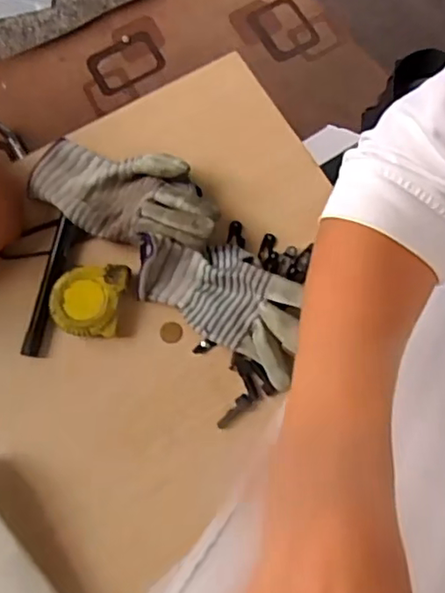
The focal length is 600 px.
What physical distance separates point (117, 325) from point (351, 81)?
1.159m

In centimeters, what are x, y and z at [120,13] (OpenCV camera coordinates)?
(-27.2, -75.6, 154.7)

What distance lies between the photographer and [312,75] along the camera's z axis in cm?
149.6

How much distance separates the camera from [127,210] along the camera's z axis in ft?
1.924

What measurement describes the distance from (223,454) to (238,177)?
0.266 meters

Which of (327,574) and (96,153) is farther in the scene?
(96,153)

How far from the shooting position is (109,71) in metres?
1.537

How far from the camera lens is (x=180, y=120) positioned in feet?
2.068

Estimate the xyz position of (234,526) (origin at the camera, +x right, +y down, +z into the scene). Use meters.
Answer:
(0.007, 0.108, 0.312)

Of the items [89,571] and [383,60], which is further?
[383,60]

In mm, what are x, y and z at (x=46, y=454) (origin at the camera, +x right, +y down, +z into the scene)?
(-151, 133, 574)

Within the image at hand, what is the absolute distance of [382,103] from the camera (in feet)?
4.440

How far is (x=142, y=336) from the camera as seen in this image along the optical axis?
1.946 ft

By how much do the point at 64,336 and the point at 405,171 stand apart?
1.278 feet

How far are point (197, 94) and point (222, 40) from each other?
3.381 ft

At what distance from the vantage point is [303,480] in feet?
0.812

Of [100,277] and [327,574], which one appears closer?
[327,574]

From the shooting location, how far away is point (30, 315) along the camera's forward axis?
0.595 m

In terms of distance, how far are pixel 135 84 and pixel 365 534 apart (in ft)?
4.813

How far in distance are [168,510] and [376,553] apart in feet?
1.144

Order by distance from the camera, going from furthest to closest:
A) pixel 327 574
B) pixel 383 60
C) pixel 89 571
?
pixel 383 60 → pixel 89 571 → pixel 327 574

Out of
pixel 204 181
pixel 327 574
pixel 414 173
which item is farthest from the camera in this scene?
pixel 204 181

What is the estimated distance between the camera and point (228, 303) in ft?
1.846
